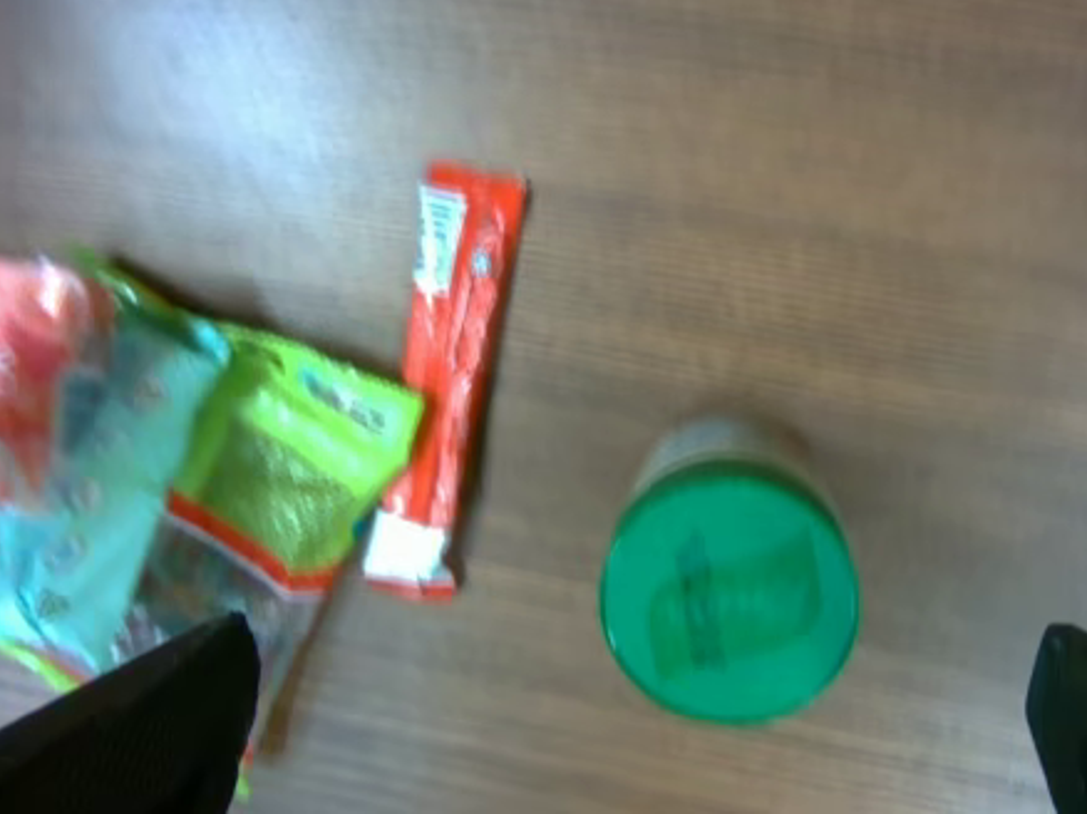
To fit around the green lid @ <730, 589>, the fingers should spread 6 cm.
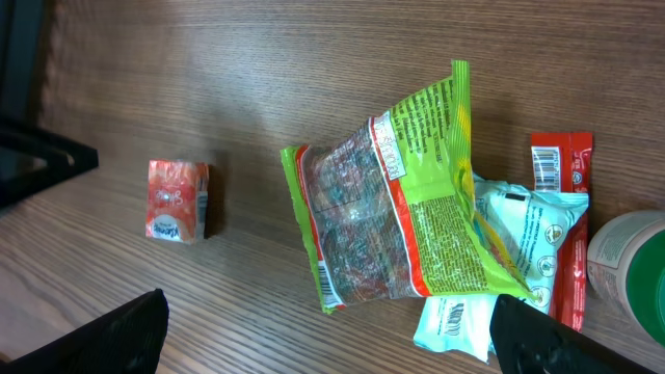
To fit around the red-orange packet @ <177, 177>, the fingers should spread 5 cm.
